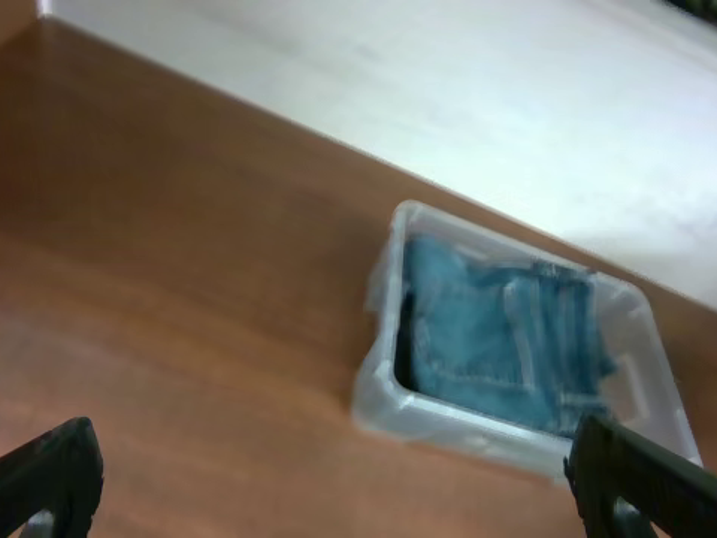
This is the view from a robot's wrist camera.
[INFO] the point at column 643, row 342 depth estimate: 66.6cm
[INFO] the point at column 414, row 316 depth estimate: 56.3cm
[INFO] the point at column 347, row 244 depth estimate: 73.5cm
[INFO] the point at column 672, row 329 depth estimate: 91.5cm
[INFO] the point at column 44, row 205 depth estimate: 58.1cm
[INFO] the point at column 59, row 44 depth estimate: 75.6cm
